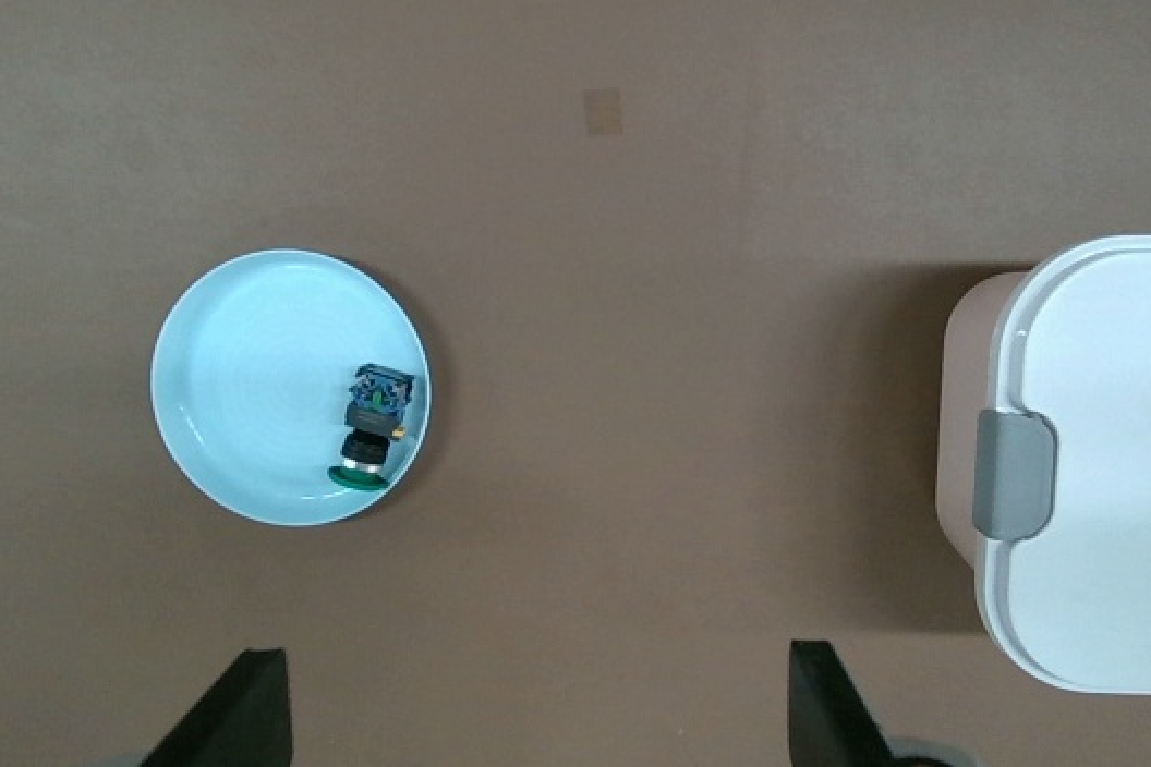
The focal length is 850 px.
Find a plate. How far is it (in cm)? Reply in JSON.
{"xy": [264, 343], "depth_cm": 56.7}
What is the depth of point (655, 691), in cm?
59.4
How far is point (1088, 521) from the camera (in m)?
0.422
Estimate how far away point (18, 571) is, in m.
0.593
